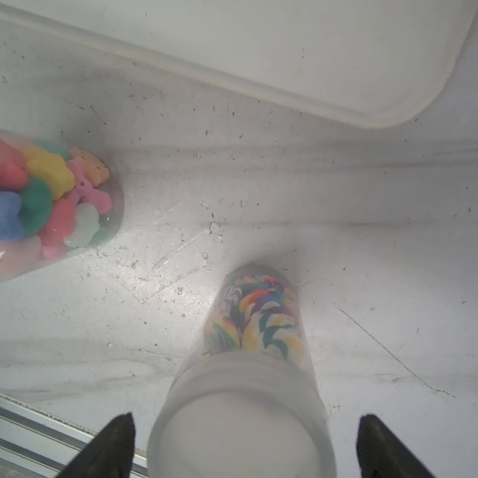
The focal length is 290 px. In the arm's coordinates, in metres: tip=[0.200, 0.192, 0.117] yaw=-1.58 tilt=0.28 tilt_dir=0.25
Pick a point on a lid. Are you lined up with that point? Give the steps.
Lid: pixel (358, 62)
Spot straight below the gripper: (246, 431)
Error right in the picture ≈ 0.054 m
Error up in the picture ≈ 0.138 m
Picture right, in the arm's axes = (cos(yaw), sin(yaw)) = (cos(-1.58), sin(-1.58)) = (-0.009, -1.000)
Picture up, in the arm's axes = (-sin(yaw), cos(yaw)) = (1.000, -0.009)
Move = error right × picture right + error up × picture up = 0.054 × (-0.009, -1.000) + 0.138 × (1.000, -0.009) = (0.138, -0.055) m
Goal = tip + move = (0.200, 0.192) + (0.138, -0.055) = (0.338, 0.137) m
Distance to move = √(0.138² + (-0.055)²) = 0.149 m
Lined up (within 0.02 m)? 0.149 ≥ 0.02, so no
